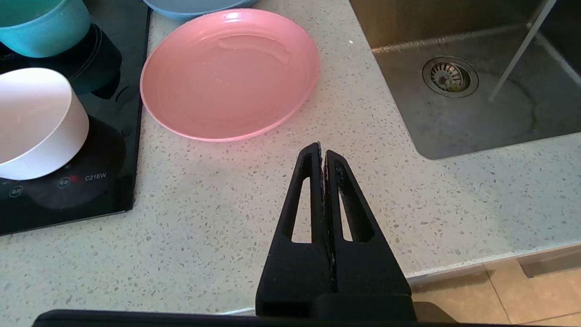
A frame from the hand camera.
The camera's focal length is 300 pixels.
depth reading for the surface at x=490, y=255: 9.8 inches
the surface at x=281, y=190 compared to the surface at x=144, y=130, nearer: The surface at x=281, y=190
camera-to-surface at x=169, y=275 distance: 10.2 inches
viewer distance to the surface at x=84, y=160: 12.4 inches
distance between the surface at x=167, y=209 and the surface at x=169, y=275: 2.4 inches
